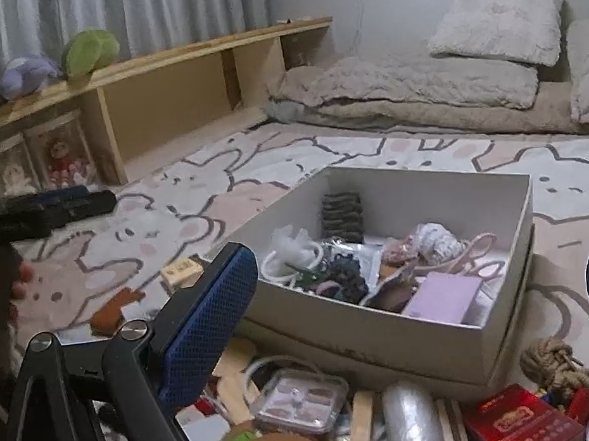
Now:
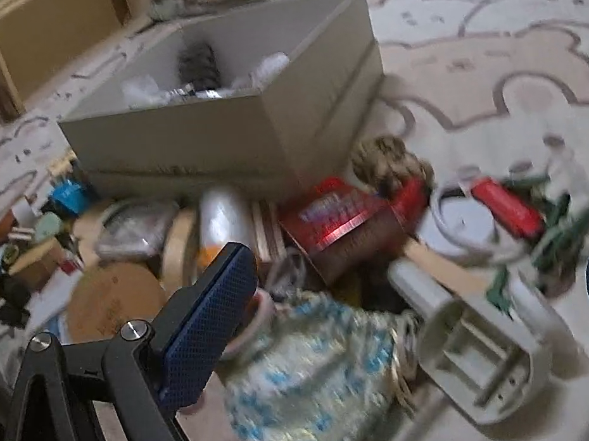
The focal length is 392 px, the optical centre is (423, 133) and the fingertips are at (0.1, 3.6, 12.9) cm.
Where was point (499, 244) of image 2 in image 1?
out of view
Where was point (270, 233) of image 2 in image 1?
[456, 430]
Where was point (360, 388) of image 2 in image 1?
out of view
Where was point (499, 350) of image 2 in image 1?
out of view
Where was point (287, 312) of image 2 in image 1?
out of view
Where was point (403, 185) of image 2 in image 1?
[574, 394]
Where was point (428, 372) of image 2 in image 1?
out of view
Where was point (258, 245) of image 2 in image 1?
out of view
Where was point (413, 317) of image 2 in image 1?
out of view
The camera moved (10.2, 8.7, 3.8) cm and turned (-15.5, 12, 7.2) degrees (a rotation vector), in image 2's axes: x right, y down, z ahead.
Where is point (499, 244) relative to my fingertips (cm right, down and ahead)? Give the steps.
Match in image 1: out of view, so can't triangulate
Estimated depth ≈ 24.1 cm
Right of the camera ≈ 4.8 cm
Down from the camera ≈ 7.1 cm
Offset = (right, down, depth) - fingertips = (4.8, 7.1, 24.1) - (0.1, 3.6, 12.9) = (4.7, 3.5, 11.2) cm
Between the fingers? no
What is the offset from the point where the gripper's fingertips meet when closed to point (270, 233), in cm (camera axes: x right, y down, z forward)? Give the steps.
Match in image 1: (456, 430)
Lens distortion: too large to triangulate
Estimated depth ≈ 25.8 cm
Right of the camera ≈ -10.9 cm
Down from the camera ≈ 7.1 cm
Offset = (right, down, depth) - fingertips = (-10.9, 7.1, 25.8) - (0.1, 3.6, 12.9) = (-11.0, 3.5, 12.9) cm
Between the fingers? no
